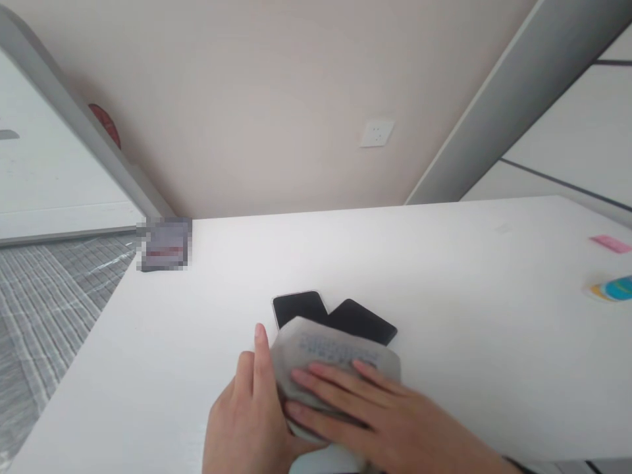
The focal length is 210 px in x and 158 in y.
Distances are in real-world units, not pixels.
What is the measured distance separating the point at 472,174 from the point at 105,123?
108.6 cm

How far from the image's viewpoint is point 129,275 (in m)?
0.30

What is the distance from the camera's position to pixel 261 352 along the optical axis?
7.39 inches

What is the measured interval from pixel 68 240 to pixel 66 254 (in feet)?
0.28

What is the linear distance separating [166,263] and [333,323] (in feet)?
1.04

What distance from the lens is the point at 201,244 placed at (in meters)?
0.39

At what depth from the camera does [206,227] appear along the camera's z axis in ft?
1.35

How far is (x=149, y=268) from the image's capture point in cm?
33.3

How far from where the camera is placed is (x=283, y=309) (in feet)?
0.91

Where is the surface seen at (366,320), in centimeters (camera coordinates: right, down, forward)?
(6.0, 13.8, 27.3)

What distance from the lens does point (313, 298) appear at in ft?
0.97

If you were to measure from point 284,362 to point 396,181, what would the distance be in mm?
867

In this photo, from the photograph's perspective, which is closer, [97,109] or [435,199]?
[97,109]

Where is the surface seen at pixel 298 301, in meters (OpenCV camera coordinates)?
(-0.025, 0.119, 0.291)

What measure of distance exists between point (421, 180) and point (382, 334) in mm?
863

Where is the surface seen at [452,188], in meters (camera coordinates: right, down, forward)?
(0.463, -0.222, 0.837)

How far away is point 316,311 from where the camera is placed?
0.28 m

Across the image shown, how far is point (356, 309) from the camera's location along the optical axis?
0.29 metres

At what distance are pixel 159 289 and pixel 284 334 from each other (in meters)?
0.22
